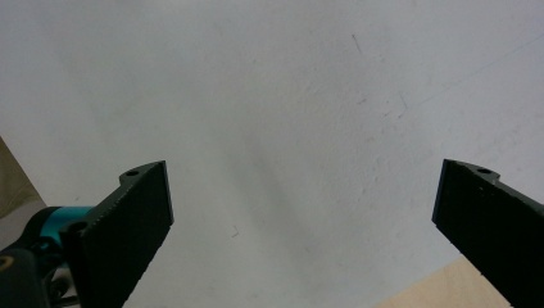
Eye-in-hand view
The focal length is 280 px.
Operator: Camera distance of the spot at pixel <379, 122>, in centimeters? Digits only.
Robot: 19.8
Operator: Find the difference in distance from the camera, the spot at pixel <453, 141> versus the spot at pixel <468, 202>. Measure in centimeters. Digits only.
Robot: 12.1
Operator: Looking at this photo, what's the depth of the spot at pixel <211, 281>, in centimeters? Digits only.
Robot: 19.8
